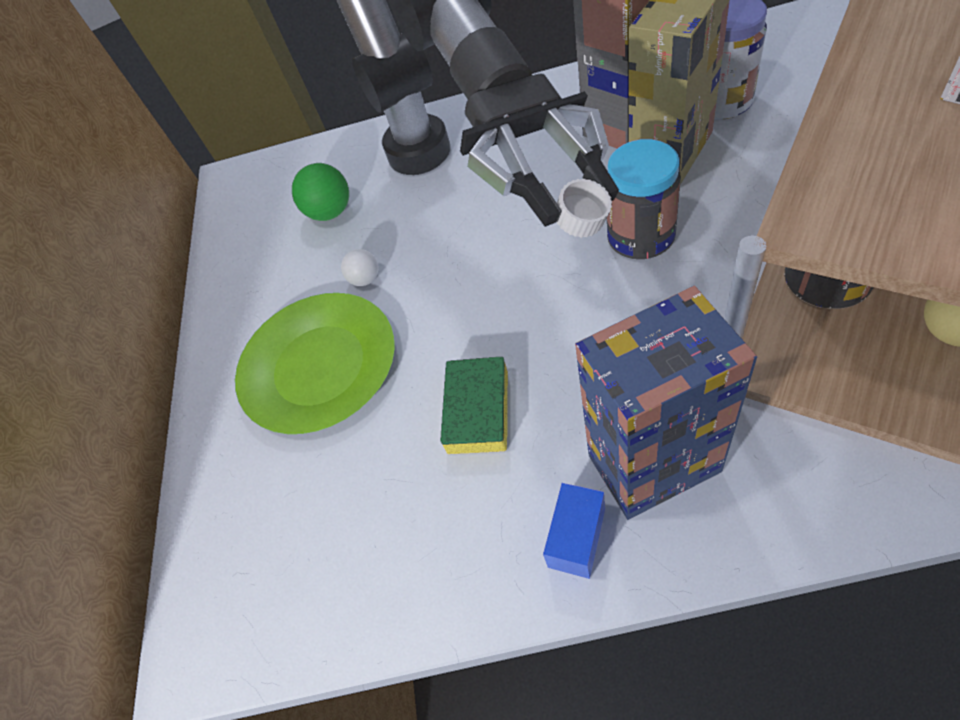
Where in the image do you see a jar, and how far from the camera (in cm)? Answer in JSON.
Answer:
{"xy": [644, 199], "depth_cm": 59.1}

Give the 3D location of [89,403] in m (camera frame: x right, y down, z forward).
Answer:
(-0.351, 0.039, 0.582)

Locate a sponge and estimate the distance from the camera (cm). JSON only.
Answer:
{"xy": [475, 406], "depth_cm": 57.5}

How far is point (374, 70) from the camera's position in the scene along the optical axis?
68.9 centimetres

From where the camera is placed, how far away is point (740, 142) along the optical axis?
0.725 metres

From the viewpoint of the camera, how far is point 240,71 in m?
1.860

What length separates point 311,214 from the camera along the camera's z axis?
0.750m

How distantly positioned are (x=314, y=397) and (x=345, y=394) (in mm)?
34

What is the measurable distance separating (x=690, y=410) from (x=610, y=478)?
0.125 m

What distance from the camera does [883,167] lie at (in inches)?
16.90

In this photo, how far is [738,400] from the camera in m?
0.424

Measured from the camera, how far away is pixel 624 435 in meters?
0.400

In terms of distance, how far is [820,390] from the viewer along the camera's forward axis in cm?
53.6

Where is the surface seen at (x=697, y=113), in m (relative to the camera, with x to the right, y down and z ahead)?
(0.222, -0.252, 0.662)

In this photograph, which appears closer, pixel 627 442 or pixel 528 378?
pixel 627 442

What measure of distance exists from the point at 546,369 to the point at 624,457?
19.5 centimetres

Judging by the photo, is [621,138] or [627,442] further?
[621,138]

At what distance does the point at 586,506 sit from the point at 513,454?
0.096m

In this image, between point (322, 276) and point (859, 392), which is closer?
point (859, 392)
